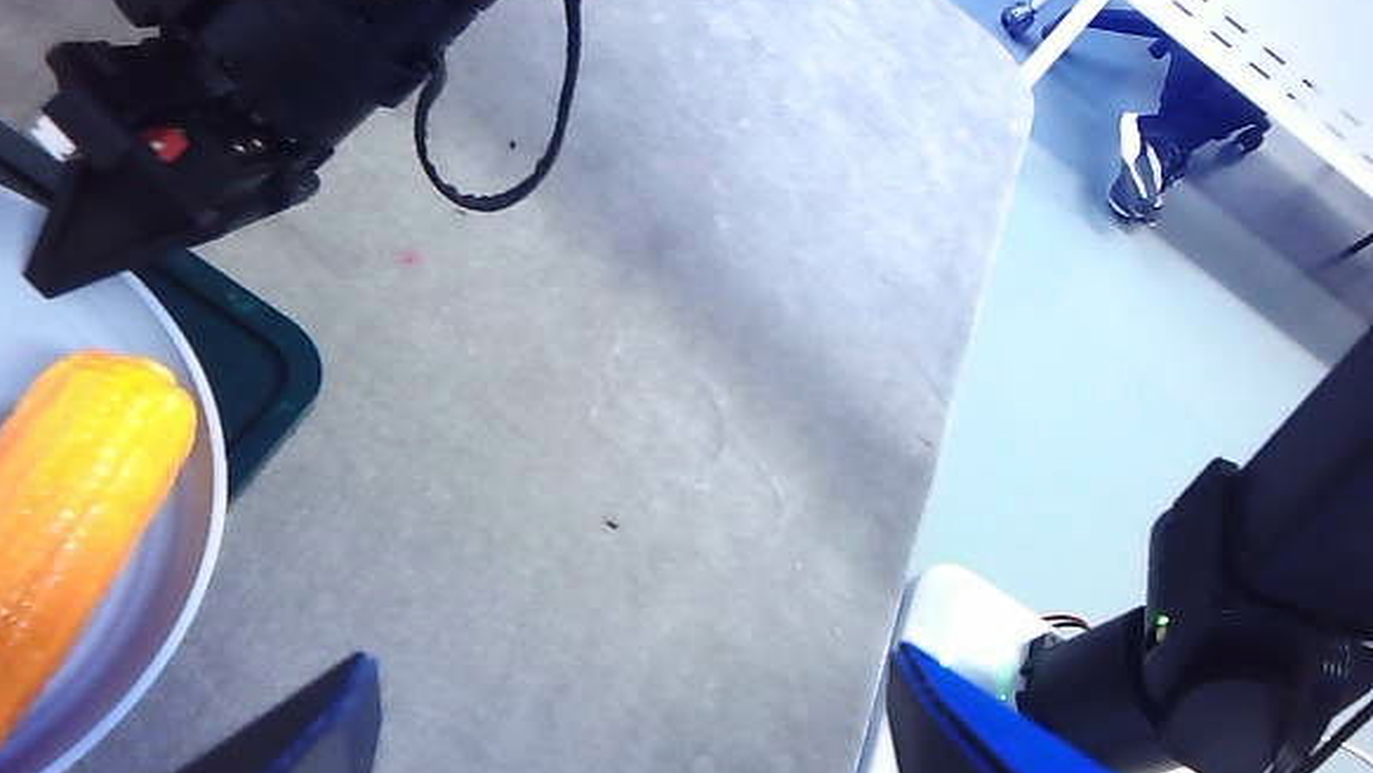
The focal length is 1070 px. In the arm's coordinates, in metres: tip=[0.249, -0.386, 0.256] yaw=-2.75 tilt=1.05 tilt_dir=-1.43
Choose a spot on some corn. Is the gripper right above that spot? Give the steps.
Corn: pixel (31, 538)
Going straight down, the gripper lands: below the picture
Error right in the picture ≈ -0.097 m
Error up in the picture ≈ 0.092 m
Picture right, in the arm's axes = (cos(yaw), sin(yaw)) = (cos(-2.75), sin(-2.75)) = (-0.924, -0.382)
Picture up, in the arm's axes = (-sin(yaw), cos(yaw)) = (0.382, -0.924)
Move = error right · picture right + error up · picture up = -0.097 · (-0.924, -0.382) + 0.092 · (0.382, -0.924) = (0.125, -0.048) m
New position = tip + move = (0.249, -0.386) + (0.125, -0.048) = (0.374, -0.434) m
Distance to move = √(0.125² + (-0.048)²) = 0.134 m
Lined up (within 0.02 m)? 0.134 ≥ 0.02, so no
